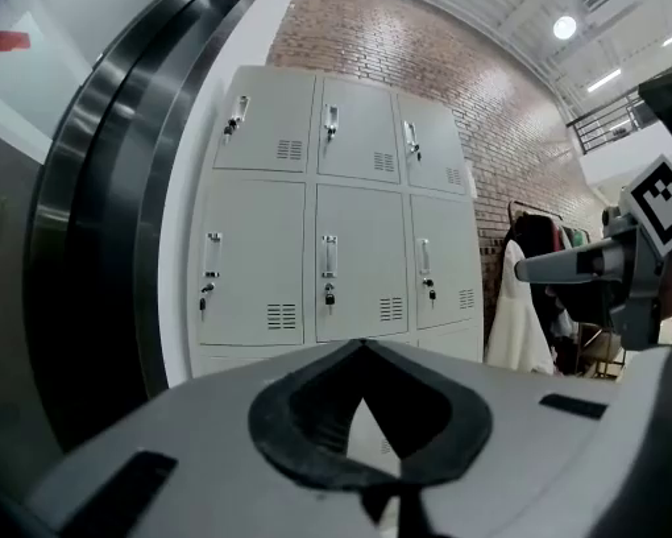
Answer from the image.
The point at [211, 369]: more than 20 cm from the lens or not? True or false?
True.
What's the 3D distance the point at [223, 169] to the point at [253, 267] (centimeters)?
The 3D distance between the point at [223, 169] and the point at [253, 267] comes to 27.5 cm.
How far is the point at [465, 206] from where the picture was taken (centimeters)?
From where the picture was taken, the point at [465, 206] is about 61.0 cm away.
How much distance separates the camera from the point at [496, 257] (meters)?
The point at [496, 257] sits 1.174 m from the camera.
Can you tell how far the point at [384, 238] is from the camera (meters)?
The estimated depth of the point at [384, 238] from the camera is 0.538 m.
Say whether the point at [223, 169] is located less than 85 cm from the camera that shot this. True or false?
True.
